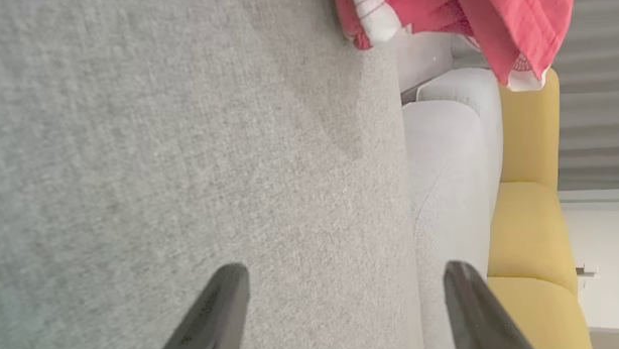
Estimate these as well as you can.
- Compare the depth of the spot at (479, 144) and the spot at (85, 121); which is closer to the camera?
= spot at (85, 121)
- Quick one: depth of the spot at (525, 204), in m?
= 2.35
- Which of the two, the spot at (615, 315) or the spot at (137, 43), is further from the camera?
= spot at (615, 315)
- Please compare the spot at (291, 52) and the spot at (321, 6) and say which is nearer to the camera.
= spot at (291, 52)
